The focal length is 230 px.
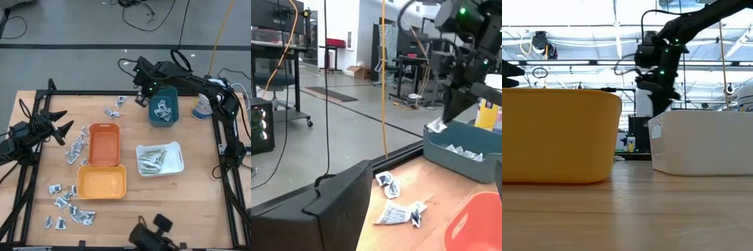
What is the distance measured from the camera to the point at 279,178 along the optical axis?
1902 mm

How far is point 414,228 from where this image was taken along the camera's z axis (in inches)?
12.88

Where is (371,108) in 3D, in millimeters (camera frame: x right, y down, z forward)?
(-60, -281, 3802)

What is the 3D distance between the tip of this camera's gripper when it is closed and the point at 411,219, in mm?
269

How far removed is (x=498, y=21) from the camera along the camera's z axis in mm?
364

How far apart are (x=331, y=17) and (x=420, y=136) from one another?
160.02 inches

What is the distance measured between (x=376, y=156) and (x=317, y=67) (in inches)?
147.21

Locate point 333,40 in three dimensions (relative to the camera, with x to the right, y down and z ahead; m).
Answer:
(-0.988, -2.024, 5.577)

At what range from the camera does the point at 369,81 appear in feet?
18.554

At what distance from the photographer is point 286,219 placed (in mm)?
51

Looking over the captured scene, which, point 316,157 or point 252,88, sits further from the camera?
point 252,88

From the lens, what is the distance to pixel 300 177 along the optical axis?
6.291 ft

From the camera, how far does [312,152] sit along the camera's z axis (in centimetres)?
232.5

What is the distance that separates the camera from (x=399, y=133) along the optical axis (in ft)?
9.663

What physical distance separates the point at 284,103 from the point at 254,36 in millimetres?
829

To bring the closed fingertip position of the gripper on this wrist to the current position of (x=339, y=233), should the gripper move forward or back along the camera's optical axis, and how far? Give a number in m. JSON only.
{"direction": "back", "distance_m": 0.033}

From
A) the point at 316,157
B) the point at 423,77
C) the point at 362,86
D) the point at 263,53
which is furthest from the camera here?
the point at 362,86

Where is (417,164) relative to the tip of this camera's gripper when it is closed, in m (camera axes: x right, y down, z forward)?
(0.067, 0.068, 0.401)

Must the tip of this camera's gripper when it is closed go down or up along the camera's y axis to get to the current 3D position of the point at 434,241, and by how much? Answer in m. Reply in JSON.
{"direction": "down", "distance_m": 0.143}

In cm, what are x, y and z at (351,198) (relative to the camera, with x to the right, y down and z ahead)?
(-0.8, 2.6, 8.2)

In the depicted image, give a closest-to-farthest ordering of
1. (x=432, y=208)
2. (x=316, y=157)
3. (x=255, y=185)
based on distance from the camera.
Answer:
(x=432, y=208)
(x=255, y=185)
(x=316, y=157)

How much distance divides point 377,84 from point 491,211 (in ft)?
17.500

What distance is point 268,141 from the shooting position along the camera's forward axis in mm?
2302

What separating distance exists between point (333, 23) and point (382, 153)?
430.6cm

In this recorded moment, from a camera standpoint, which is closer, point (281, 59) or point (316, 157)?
point (316, 157)

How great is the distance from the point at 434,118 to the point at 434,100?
2.661ft

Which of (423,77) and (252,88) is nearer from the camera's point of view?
(252,88)
